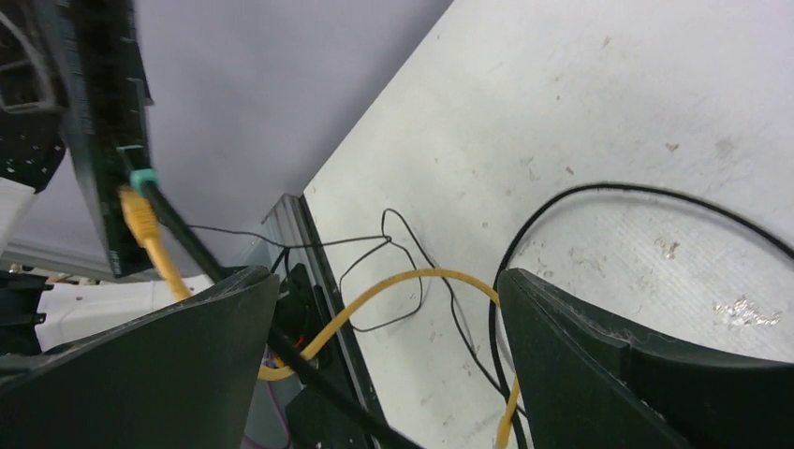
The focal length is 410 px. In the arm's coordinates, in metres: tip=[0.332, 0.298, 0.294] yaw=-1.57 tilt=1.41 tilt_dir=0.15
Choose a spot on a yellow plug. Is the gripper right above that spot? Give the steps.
Yellow plug: pixel (136, 208)
Where the gripper would land: (621, 362)
Error right in the picture ≈ -0.098 m
Error up in the picture ≈ 0.038 m
Picture right, in the arm's axes = (cos(yaw), sin(yaw)) = (cos(-1.57), sin(-1.57)) = (0.001, -1.000)
Picture up, in the arm's axes = (-sin(yaw), cos(yaw)) = (1.000, 0.001)
Move = error right · picture right + error up · picture up = -0.098 · (0.001, -1.000) + 0.038 · (1.000, 0.001) = (0.038, 0.098) m
New position = tip + move = (0.332, 0.298) + (0.038, 0.098) = (0.370, 0.396) m
Distance to move = √(0.038² + 0.098²) = 0.105 m
Lined up (within 0.02 m)? 0.105 ≥ 0.02, so no
